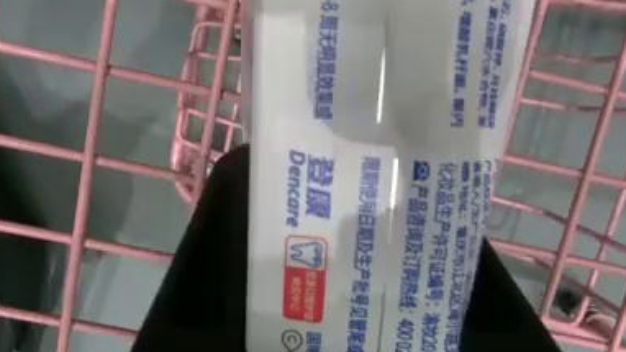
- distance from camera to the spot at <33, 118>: 730 millimeters
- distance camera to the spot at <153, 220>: 763 millimeters
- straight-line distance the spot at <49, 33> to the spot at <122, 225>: 278 millimeters
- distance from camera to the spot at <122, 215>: 760 millimeters
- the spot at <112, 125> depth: 728 millimeters
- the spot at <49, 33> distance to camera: 700 millimeters
